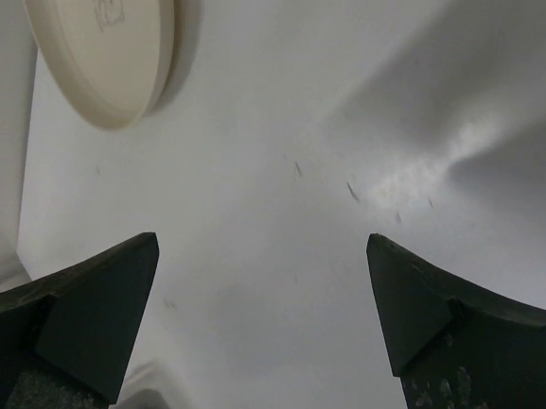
Operator: Could you work out the distance between pixel (8,154) and pixel (204,110)? Report lengths in mm. Tell me briefly.
Robot: Best guess: 430mm.
Operator: Camera-to-pixel (407,328) range? Report lengths in mm. Tell me briefly.
Robot: Around 104mm.
Operator: distance pixel (512,121) and pixel (54,101)
Report lengths in mm. Tell me briefly.
Robot: roughly 451mm
Operator: quick q: pixel (204,110) under 460mm from the cam?
Robot: Yes
Operator: Please tell me the depth of pixel (8,154) as seen from the camera. Report lengths in mm. Answer in a sentence.
Robot: Pixel (8,154) sits about 531mm away.
Operator: distance camera pixel (451,299)
Report lengths in mm. Tell me briefly.
Robot: Roughly 82mm.
Operator: Distance of pixel (451,299) relative to pixel (407,328)? Report lengths in mm. Tell me briefly.
Robot: ~26mm
Operator: How far off is pixel (128,51) from whoever took this picture? Report lengths in mm. Tell me briefly.
Robot: 292mm, roughly.
